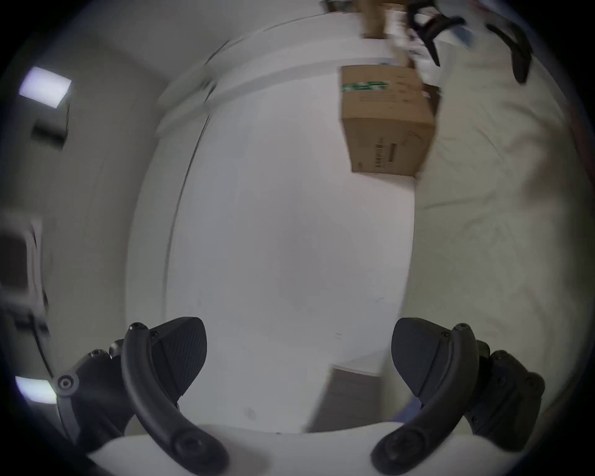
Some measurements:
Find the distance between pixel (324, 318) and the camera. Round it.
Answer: The depth is 123 centimeters.
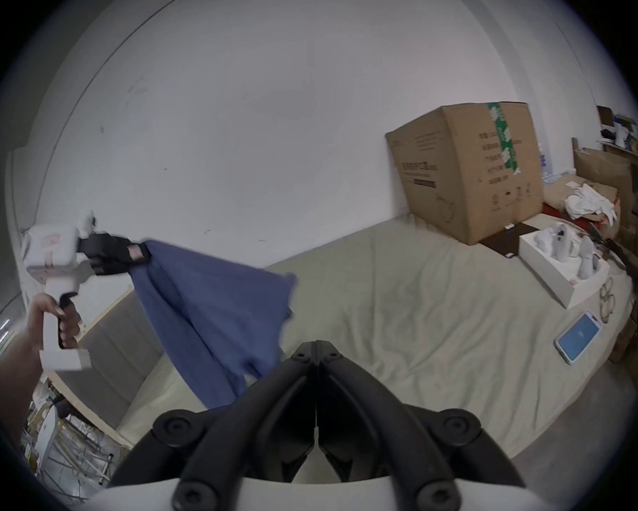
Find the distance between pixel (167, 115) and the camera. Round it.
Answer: The depth is 88 centimeters.
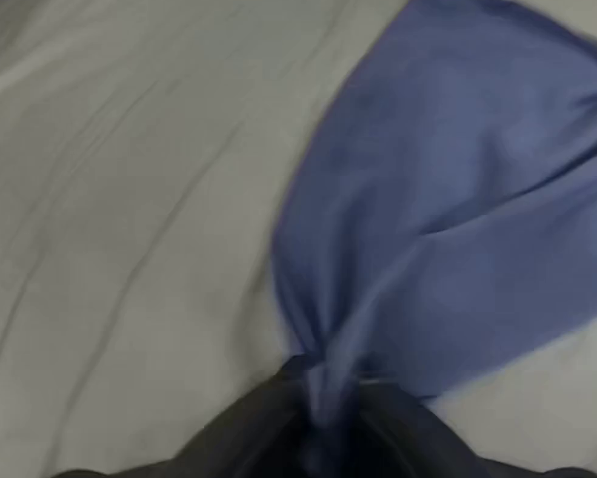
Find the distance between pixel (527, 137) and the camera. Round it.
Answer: The depth is 17 centimeters.
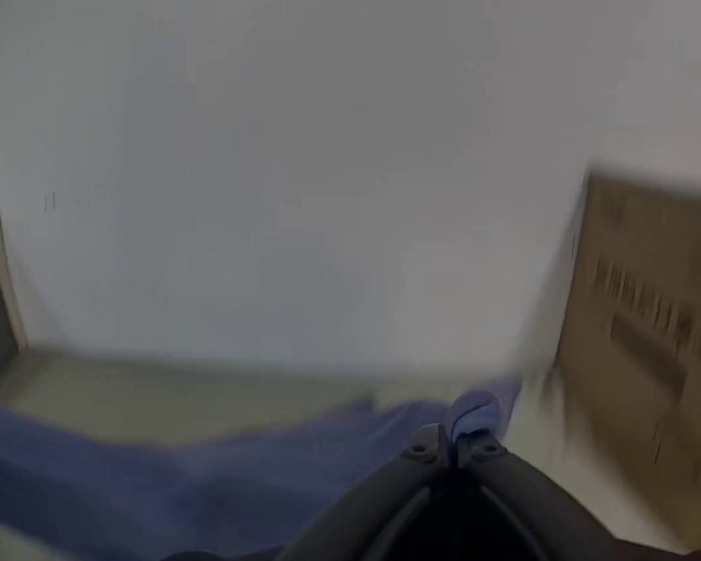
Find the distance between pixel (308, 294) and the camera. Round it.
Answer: The depth is 78 centimeters.
